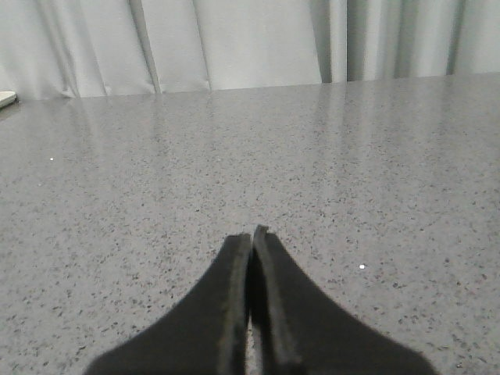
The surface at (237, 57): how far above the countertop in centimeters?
5.1
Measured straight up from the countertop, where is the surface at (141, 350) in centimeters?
10.1
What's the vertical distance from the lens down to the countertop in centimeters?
15.2
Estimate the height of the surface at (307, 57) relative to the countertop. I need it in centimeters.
4.5
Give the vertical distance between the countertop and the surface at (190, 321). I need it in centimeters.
9.8
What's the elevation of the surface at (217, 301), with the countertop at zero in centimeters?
9.5
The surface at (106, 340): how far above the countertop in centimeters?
0.0
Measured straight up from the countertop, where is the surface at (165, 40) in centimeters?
8.9
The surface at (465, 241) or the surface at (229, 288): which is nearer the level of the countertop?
surface at (465, 241)
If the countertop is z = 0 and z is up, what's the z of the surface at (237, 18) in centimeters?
11.3
